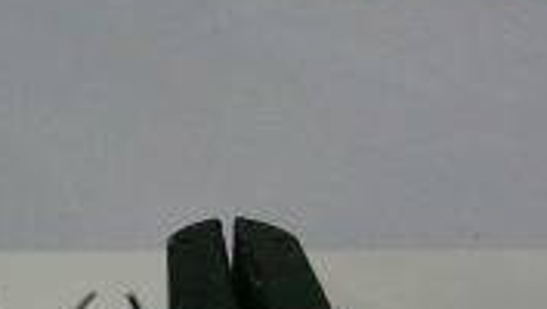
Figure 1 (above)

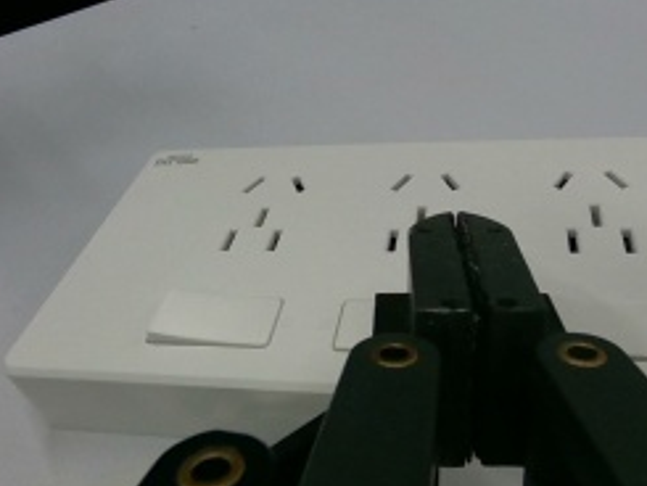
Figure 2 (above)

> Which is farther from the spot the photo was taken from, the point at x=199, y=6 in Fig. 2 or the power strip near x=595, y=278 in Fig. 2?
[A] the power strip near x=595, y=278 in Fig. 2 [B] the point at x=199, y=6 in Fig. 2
B
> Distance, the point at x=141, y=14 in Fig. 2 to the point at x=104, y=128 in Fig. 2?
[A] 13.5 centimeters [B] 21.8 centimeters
A
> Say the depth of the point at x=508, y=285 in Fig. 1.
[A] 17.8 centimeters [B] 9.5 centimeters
A
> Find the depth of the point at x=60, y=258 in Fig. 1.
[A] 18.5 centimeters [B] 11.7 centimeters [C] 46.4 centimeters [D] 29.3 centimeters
A
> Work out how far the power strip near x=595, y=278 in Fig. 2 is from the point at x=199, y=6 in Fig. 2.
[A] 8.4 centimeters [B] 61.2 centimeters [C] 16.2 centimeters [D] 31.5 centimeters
D
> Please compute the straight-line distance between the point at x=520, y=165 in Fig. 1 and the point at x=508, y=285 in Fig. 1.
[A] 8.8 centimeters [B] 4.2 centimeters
A
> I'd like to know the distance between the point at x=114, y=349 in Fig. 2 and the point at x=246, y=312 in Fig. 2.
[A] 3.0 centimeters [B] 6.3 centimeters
A
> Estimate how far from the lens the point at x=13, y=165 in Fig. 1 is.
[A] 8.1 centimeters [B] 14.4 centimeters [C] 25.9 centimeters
C
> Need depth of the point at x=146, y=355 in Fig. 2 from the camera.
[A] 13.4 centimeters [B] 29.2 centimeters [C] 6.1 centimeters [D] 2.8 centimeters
A
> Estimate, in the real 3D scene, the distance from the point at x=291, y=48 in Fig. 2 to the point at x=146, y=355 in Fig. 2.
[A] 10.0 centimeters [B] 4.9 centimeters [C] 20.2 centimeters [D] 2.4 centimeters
C
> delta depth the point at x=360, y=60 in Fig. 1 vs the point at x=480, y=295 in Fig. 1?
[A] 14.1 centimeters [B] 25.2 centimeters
A
